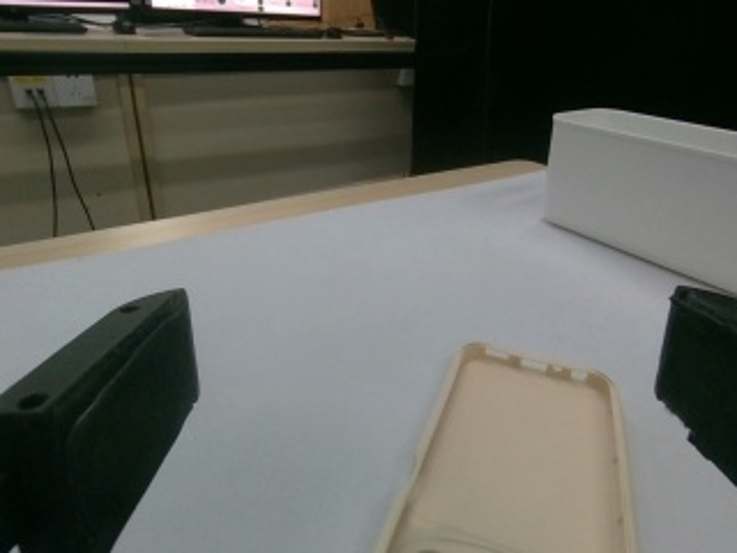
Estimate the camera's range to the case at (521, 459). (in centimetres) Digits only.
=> 21.5
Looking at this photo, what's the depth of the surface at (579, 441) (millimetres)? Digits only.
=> 226
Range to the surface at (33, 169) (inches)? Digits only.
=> 48.5
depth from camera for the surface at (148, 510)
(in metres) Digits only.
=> 0.187
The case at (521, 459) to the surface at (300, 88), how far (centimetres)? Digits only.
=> 155.9
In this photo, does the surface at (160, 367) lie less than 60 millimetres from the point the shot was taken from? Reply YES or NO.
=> NO
